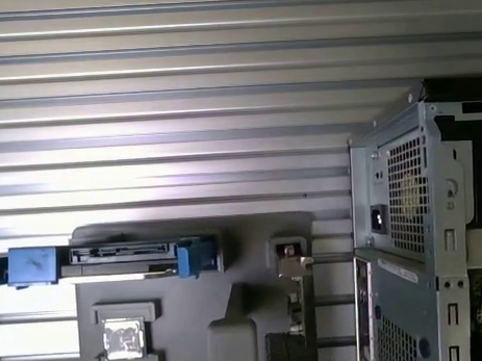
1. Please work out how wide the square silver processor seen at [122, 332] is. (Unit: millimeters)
about 36 mm
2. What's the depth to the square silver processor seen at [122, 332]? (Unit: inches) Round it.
about 14 in
